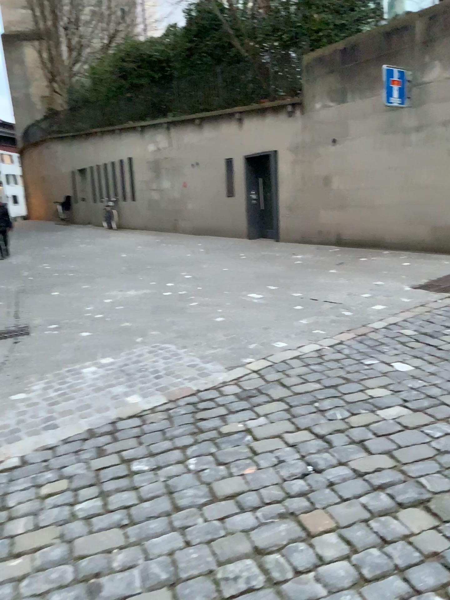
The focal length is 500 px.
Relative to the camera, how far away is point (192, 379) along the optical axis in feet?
11.7

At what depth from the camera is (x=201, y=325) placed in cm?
482

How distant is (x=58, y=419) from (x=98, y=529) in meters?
1.22

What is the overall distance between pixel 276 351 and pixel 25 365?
2109mm

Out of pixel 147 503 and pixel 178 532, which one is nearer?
pixel 178 532

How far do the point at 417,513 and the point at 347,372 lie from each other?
4.97 feet

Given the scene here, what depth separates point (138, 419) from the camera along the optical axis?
3043mm

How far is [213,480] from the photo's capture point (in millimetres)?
2318

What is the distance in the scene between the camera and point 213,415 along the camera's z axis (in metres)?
3.01

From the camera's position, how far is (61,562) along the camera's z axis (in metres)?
1.89

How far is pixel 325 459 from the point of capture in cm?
239

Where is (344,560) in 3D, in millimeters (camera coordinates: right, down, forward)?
(425, 940, 1756)

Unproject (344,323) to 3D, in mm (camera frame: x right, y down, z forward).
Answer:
(1094, 273, 4523)

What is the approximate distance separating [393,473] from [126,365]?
2325 mm

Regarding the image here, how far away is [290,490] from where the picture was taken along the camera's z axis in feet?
7.18

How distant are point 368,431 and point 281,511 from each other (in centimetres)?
78

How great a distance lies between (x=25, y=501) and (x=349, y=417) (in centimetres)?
171

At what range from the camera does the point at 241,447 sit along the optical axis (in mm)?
2586

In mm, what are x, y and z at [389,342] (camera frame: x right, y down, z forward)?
(1319, 390, 3979)
